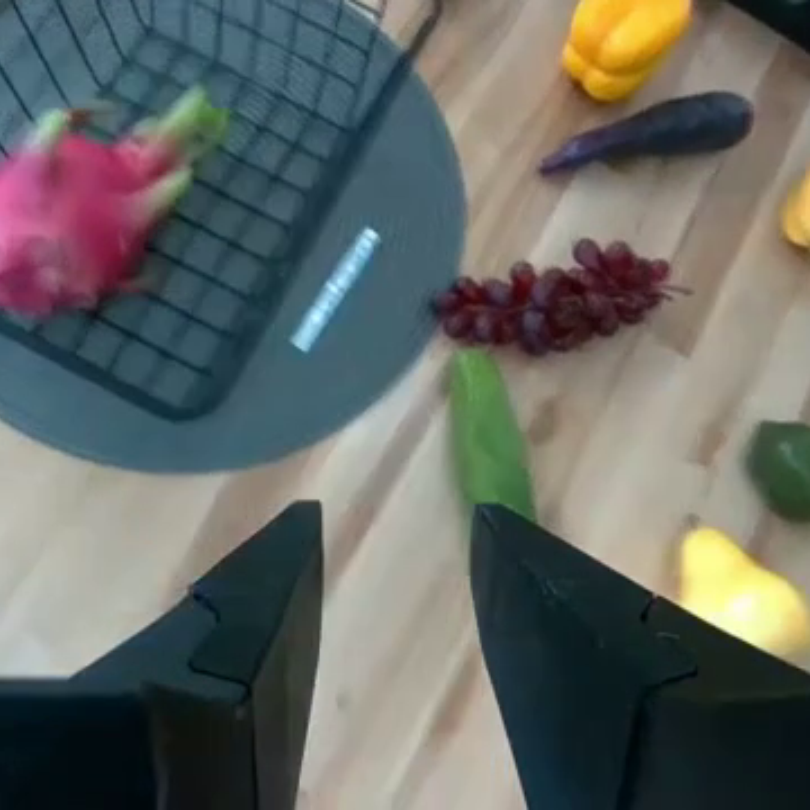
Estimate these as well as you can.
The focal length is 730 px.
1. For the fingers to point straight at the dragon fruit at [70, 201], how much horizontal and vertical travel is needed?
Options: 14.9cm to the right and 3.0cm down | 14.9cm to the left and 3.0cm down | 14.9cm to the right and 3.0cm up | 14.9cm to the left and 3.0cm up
14.9cm to the left and 3.0cm up
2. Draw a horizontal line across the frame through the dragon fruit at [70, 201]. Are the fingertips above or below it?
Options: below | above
below
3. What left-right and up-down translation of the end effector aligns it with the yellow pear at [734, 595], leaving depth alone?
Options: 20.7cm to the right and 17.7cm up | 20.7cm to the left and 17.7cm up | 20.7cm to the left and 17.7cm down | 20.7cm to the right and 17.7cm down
20.7cm to the right and 17.7cm down
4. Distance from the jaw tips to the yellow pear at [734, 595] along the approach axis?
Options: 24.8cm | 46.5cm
24.8cm
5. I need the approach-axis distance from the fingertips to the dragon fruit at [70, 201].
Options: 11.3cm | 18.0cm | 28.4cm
28.4cm
